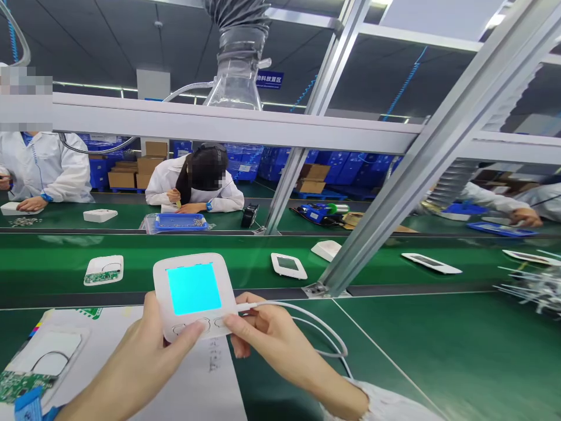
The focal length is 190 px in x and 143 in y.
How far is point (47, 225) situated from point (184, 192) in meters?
0.67

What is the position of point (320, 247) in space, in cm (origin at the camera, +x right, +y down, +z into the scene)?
(12.7, 17.6, 78.8)

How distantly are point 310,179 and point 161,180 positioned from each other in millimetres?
4409

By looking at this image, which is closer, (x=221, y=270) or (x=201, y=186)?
(x=221, y=270)

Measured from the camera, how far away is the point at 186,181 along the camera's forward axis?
833 mm

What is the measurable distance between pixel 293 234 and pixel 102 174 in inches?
133.16

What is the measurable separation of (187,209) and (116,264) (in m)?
0.50

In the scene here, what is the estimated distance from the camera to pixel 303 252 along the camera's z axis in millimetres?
868

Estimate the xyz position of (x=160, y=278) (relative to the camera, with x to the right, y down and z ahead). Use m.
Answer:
(-0.137, 0.112, 0.193)

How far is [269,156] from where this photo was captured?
18.055 feet

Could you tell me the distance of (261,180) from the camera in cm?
594.4

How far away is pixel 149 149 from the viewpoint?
3227 millimetres

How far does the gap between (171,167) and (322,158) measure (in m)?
5.64

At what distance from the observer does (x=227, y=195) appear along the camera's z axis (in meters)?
1.01

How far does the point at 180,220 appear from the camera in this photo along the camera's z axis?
0.73m

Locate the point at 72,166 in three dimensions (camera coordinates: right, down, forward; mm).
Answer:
(-947, -294, 594)

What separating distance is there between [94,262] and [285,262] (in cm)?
59.3

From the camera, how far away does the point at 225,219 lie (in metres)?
1.04

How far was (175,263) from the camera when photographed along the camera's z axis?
205 mm

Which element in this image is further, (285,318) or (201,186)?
(201,186)
